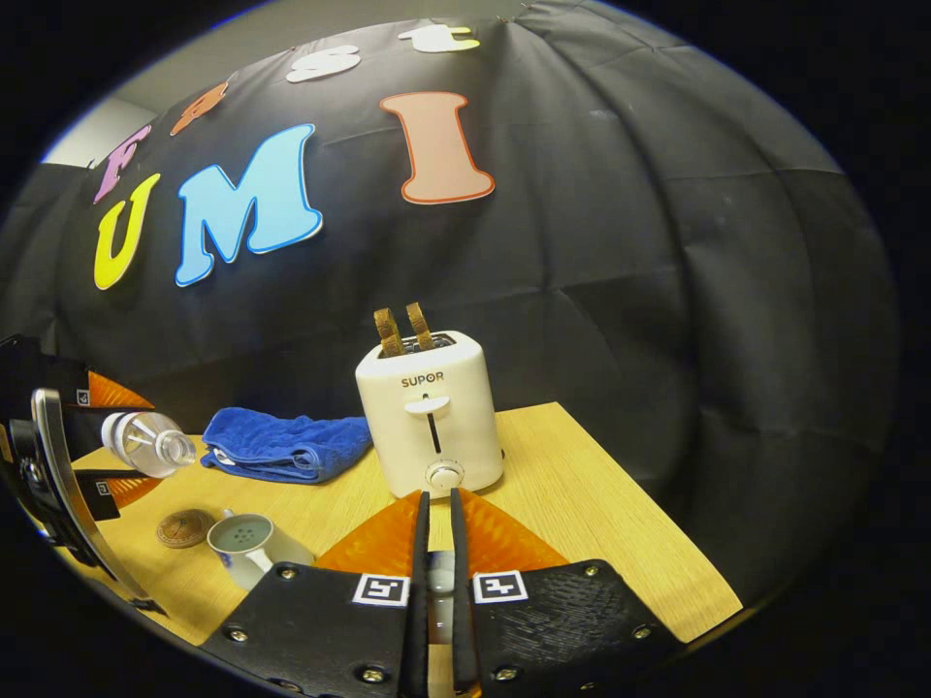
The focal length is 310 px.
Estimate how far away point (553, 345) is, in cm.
48.9
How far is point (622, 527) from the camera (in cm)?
18.0
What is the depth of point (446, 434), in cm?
26.2
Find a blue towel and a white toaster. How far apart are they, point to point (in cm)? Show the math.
Blue towel: at (264, 447), depth ≈ 41.1 cm
White toaster: at (423, 389), depth ≈ 25.2 cm
Gap in the image plane ≈ 28.8 cm
Depth gap = 41.1 - 25.2 = 15.9 cm
Straight-line distance = sqrt(gap in the image plane^2 + depth gap^2) = sqrt(28.8^2 + 15.9^2) = 32.9 cm
